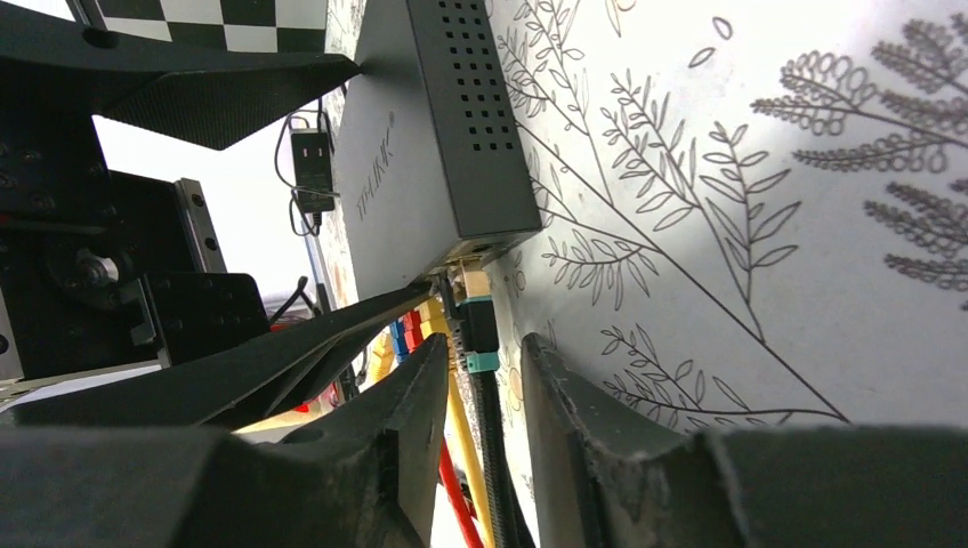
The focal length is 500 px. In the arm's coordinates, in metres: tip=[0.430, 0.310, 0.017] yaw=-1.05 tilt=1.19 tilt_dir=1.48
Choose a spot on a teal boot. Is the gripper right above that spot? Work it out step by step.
Teal boot: pixel (482, 362)
Spot straight below the gripper: (486, 340)
Gap right in the picture ≈ 0.001 m
Gap up in the picture ≈ -0.006 m
Picture right, in the arm's axes = (cos(yaw), sin(yaw)) = (cos(-1.05), sin(-1.05)) = (0.498, -0.867)
Picture up, in the arm's axes = (-sin(yaw), cos(yaw)) = (0.867, 0.498)
Move = gap right × picture right + gap up × picture up = 0.001 × (0.498, -0.867) + (-0.006) × (0.867, 0.498) = (-0.005, -0.004) m
Target = tip + move = (0.430, 0.310) + (-0.005, -0.004) = (0.425, 0.306) m
Length of the move = √((-0.005)² + (-0.004)²) = 0.006 m
Lined up (within 0.02 m)? 0.006 < 0.02, so yes
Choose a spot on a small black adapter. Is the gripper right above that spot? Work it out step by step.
Small black adapter: pixel (311, 171)
Spot straight below the gripper: (486, 340)
Gap right in the picture ≈ -0.353 m
Gap up in the picture ≈ 0.022 m
Picture right, in the arm's axes = (cos(yaw), sin(yaw)) = (cos(-1.05), sin(-1.05)) = (0.498, -0.867)
Picture up, in the arm's axes = (-sin(yaw), cos(yaw)) = (0.867, 0.498)
Move = gap right × picture right + gap up × picture up = -0.353 × (0.498, -0.867) + 0.022 × (0.867, 0.498) = (-0.157, 0.317) m
Target = tip + move = (0.430, 0.310) + (-0.157, 0.317) = (0.273, 0.627) m
Length of the move = √((-0.157)² + 0.317²) = 0.354 m
Lined up (within 0.02 m)? 0.354 ≥ 0.02, so no
